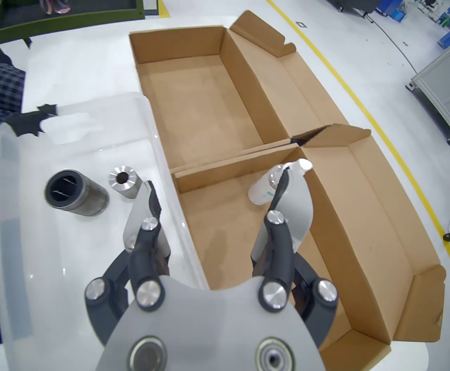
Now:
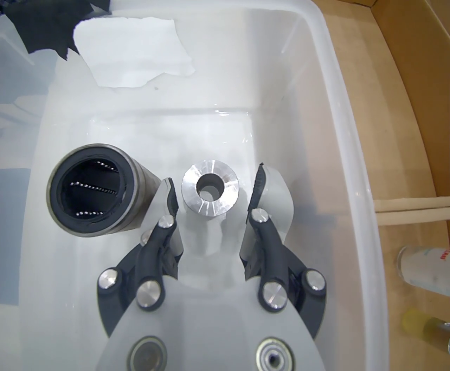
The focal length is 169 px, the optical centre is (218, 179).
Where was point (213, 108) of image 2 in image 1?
[125, 141]
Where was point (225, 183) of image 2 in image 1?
[130, 176]
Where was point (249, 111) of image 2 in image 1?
[148, 138]
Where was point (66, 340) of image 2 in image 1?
[61, 294]
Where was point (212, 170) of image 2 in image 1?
[123, 170]
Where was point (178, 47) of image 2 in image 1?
[93, 120]
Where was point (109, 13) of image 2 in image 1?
[57, 115]
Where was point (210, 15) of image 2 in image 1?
[102, 107]
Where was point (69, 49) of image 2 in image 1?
[38, 131]
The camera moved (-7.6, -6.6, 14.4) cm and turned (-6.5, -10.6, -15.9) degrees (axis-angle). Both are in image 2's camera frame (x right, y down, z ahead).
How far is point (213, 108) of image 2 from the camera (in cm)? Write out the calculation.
Same point in image 1: (125, 141)
Lens distortion: small
Without the rotation = (125, 141) rotated by (6.5, 10.6, 15.9) degrees = (175, 105)
Shift in x = 175 - 213 = -38 px
Pixels from centre = 175 - 218 = -43 px
Depth = (focal length × move right - pixels from centre × move ahead) / shift = (169 × (-7.6) - (-43) × 14.4) / (-38) = (-1284.4 - (-619.2)) / (-38) = -665.2 / (-38) = 17.5 cm
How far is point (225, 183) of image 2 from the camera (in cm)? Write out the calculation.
Same point in image 1: (130, 176)
Lens distortion: small
Without the rotation = (130, 176) rotated by (6.5, 10.6, 15.9) degrees = (172, 139)
Shift in x = 172 - 225 = -53 px
Pixels from centre = 172 - 218 = -46 px
Depth = (focal length × move right - pixels from centre × move ahead) / shift = (169 × (-7.6) - (-46) × 14.4) / (-53) = (-1284.4 - (-662.4)) / (-53) = -622 / (-53) = 11.7 cm
